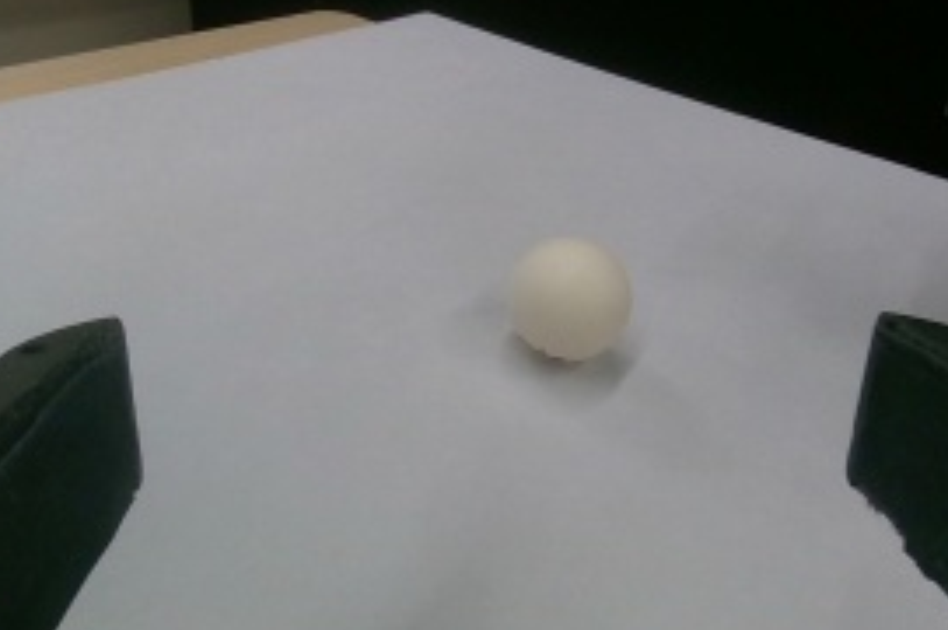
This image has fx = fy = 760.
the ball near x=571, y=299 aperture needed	0.038 metres
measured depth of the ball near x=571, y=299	0.231 metres
